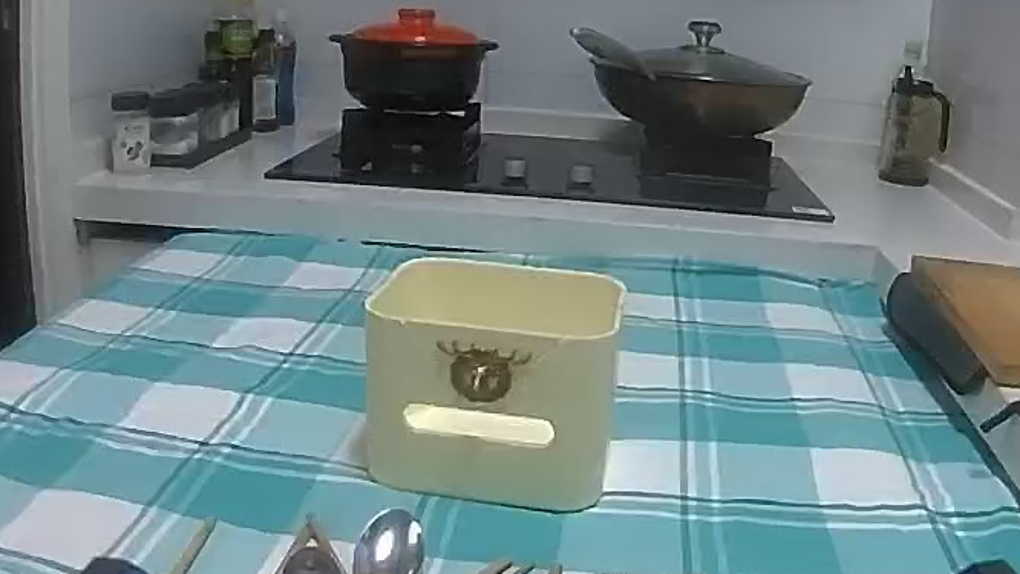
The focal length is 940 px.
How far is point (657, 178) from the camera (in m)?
1.314
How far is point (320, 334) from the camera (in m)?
0.863
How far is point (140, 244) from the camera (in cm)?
116.0
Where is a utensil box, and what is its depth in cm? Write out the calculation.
Location: (489, 362)
Edges: (366, 370), (611, 395)
Size in the image = √((611 - 366)² + (395 - 370)²) = 246 px
Real size ≈ 15.6 cm
Distance = focal length · real size / size in the image = 940 · 15.6 / 246 = 59.6 cm
